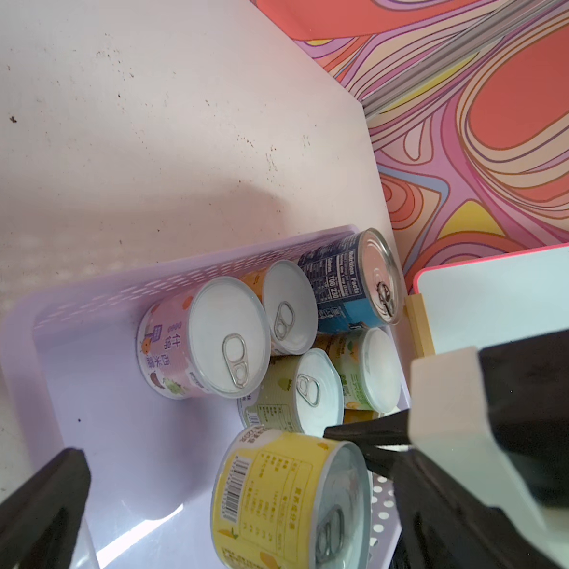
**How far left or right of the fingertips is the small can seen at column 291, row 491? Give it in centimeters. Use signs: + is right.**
2.7

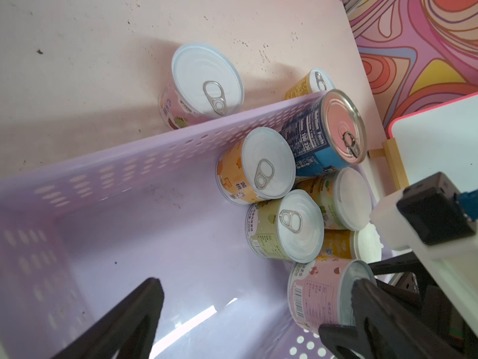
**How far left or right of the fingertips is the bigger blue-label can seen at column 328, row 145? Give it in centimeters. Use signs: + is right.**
7.4

